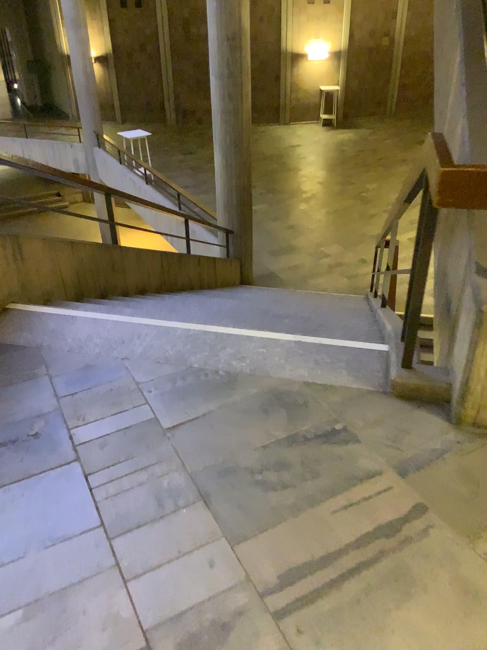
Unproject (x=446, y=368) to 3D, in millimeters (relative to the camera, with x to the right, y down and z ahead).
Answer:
(825, 203, 2170)

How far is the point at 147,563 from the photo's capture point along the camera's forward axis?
150cm

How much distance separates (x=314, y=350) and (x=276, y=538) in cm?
96

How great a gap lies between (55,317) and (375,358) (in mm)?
1555

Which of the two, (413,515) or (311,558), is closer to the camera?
(311,558)

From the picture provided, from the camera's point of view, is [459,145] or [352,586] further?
[459,145]

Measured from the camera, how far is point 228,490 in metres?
1.72

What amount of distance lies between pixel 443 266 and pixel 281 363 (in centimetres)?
90

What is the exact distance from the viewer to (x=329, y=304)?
12.6 ft

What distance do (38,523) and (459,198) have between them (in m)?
1.56

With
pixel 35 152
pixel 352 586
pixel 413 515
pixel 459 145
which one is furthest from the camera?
pixel 35 152

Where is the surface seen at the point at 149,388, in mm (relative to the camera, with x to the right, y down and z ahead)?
(-374, 284, 2162)

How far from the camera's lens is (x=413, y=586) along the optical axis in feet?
4.69

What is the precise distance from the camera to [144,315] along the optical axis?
2846mm

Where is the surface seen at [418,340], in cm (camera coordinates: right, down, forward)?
(77, 10, 235)

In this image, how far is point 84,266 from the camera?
3.50 meters

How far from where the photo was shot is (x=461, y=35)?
8.93ft

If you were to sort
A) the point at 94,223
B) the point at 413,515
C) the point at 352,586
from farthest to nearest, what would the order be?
the point at 94,223, the point at 413,515, the point at 352,586

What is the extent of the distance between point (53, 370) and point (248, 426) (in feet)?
2.95

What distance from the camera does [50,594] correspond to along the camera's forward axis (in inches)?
56.4

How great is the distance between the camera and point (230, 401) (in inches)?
82.5

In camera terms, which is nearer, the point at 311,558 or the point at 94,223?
the point at 311,558

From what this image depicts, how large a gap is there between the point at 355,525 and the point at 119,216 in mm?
3236
